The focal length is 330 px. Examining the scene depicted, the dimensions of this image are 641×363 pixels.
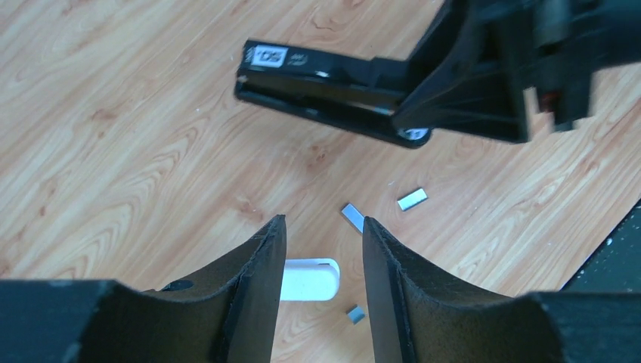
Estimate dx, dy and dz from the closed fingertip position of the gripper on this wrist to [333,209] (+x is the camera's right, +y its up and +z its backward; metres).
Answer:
(0.009, -0.007, -0.182)

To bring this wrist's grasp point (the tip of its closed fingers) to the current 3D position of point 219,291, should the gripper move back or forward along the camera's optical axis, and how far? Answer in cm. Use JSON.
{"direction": "back", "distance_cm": 8.5}

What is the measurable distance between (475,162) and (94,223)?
393mm

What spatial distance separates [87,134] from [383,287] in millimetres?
364

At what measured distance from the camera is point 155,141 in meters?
0.334

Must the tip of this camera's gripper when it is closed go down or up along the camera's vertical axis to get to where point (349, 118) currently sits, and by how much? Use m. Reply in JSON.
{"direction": "up", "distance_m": 0.065}

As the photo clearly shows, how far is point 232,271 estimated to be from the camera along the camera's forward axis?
0.084 meters

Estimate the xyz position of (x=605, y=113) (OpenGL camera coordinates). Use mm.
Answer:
(294, 74, -340)

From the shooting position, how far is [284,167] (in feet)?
1.093

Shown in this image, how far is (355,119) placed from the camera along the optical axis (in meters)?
0.238

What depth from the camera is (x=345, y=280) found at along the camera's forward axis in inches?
12.86

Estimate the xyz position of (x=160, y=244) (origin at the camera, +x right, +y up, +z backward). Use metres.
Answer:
(-0.167, -0.060, -0.327)

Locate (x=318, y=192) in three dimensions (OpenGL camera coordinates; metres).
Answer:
(-0.008, -0.008, -0.332)

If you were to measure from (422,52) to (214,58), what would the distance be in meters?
0.234

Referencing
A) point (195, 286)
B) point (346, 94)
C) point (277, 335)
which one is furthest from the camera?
point (277, 335)

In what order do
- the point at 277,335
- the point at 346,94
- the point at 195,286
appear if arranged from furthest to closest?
the point at 277,335, the point at 346,94, the point at 195,286

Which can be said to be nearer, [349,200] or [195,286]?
[195,286]

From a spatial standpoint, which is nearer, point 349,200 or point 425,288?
point 425,288

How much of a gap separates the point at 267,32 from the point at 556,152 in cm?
32.8

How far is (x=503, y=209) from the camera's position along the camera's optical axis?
332 millimetres

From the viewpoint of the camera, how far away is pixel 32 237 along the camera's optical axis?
32.6cm

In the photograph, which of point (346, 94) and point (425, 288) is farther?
point (346, 94)

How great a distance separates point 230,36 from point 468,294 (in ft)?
1.156

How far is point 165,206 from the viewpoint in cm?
33.0

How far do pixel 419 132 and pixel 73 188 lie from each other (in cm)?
34.1

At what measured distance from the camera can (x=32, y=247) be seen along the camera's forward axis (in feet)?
1.067

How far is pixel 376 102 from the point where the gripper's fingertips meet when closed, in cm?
9.6
